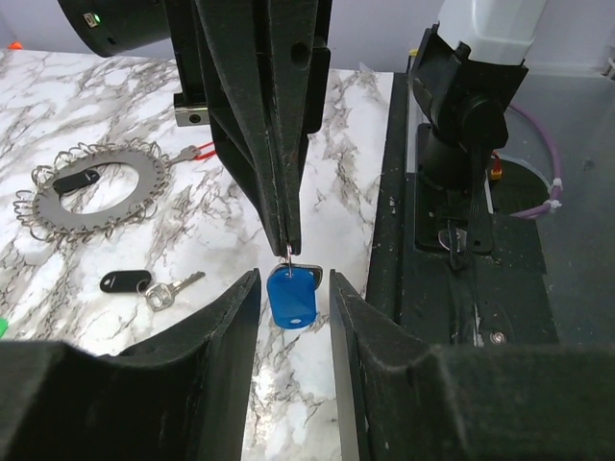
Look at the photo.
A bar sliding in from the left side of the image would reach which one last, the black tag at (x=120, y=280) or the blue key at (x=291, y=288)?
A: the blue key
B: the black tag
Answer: A
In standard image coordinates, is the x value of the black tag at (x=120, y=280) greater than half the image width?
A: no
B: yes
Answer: A
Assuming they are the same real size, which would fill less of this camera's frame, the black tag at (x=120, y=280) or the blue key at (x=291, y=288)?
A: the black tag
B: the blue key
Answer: A
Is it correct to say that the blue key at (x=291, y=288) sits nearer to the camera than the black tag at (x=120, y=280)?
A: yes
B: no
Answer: A
